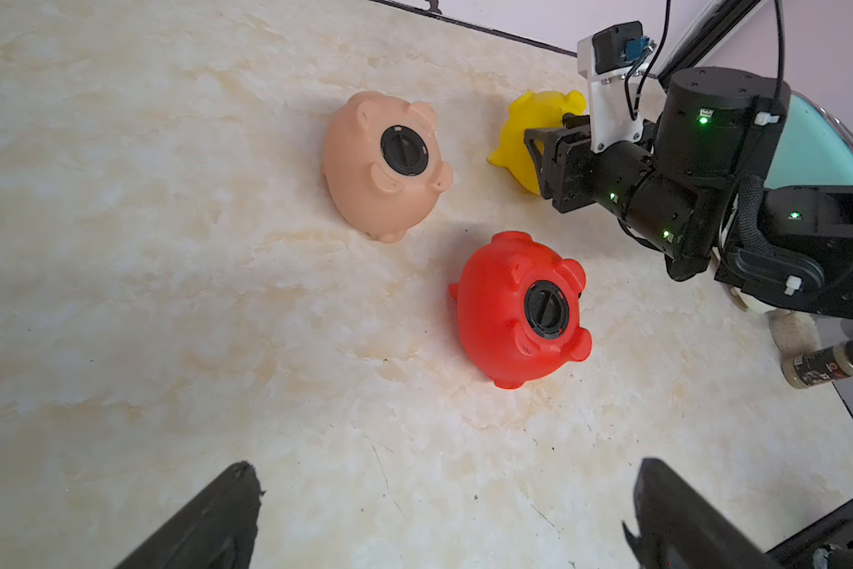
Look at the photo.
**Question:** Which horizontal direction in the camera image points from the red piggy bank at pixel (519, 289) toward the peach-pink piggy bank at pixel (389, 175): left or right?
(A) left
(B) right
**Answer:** (A)

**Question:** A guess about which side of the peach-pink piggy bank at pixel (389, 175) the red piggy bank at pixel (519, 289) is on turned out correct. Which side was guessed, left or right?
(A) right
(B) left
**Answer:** (A)

